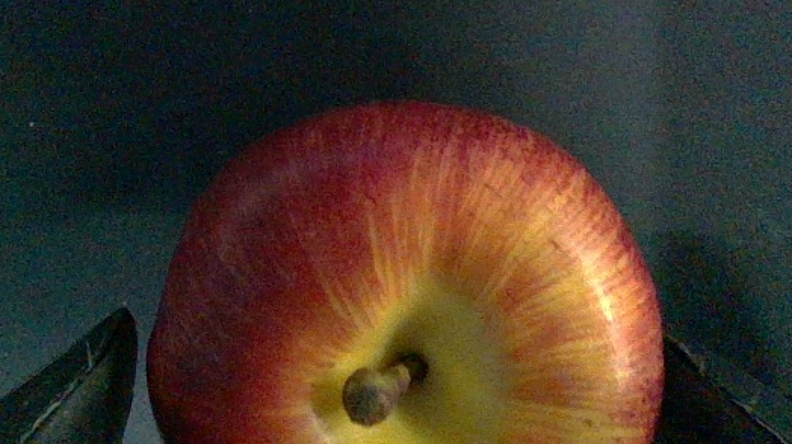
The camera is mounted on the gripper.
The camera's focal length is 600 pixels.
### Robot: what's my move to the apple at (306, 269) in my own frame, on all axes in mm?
left 11 mm, up 28 mm, back 19 mm

